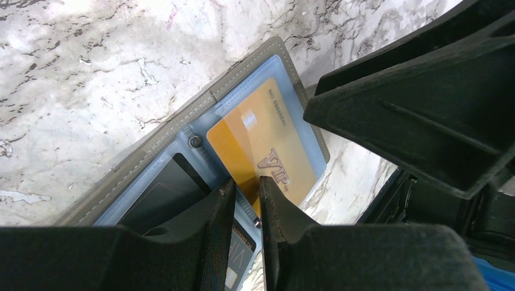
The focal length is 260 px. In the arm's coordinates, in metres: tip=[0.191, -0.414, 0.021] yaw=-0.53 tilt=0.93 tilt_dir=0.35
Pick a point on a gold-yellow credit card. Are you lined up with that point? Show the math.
Gold-yellow credit card: pixel (252, 139)
Where the gripper would land, going straight down: (247, 181)
Offset right in the picture ~ 0.006 m
Offset up in the picture ~ 0.024 m
Picture right, in the arm's axes = (cos(yaw), sin(yaw)) = (cos(-0.53), sin(-0.53)) = (0.863, -0.506)
Picture up, in the arm's axes = (-sin(yaw), cos(yaw)) = (0.506, 0.863)
Move = offset right * picture right + offset up * picture up = 0.006 * (0.863, -0.506) + 0.024 * (0.506, 0.863) = (0.017, 0.018) m
New position = tip + move = (0.191, -0.414) + (0.017, 0.018) = (0.208, -0.396) m
Length of the move = sqrt(0.017**2 + 0.018**2) = 0.025 m
Lined up (within 0.02 m)? 0.025 >= 0.02, so no
